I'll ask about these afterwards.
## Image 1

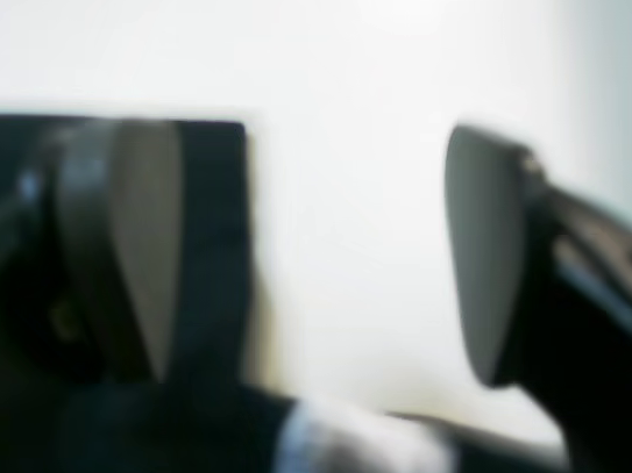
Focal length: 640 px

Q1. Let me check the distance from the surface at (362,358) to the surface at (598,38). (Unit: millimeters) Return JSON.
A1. {"estimate_mm": 149}

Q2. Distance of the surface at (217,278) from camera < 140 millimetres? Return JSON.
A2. {"estimate": false}

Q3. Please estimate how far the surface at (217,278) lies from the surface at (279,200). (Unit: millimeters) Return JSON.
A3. {"estimate_mm": 31}

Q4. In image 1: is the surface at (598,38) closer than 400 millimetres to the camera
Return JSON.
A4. {"estimate": true}

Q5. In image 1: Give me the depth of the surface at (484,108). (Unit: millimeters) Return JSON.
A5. {"estimate_mm": 213}

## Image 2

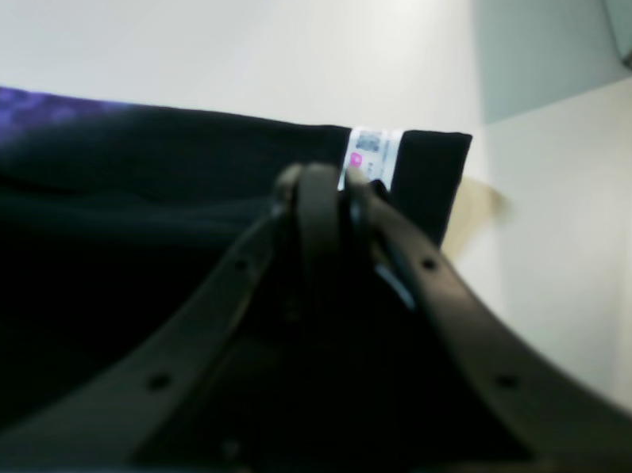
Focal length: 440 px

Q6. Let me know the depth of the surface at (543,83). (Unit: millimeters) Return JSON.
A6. {"estimate_mm": 330}

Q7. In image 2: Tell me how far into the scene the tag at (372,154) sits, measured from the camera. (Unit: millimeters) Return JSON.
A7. {"estimate_mm": 257}

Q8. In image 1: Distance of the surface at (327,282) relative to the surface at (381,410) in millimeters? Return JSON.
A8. {"estimate_mm": 38}

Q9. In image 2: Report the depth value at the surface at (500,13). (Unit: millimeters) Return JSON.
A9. {"estimate_mm": 356}

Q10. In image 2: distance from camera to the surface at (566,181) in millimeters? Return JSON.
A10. {"estimate_mm": 294}

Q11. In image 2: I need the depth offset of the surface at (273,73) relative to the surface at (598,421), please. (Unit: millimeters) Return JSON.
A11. {"estimate_mm": 255}

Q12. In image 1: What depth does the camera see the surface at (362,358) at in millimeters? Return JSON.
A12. {"estimate_mm": 177}

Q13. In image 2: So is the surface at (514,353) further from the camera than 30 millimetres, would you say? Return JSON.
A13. {"estimate": true}

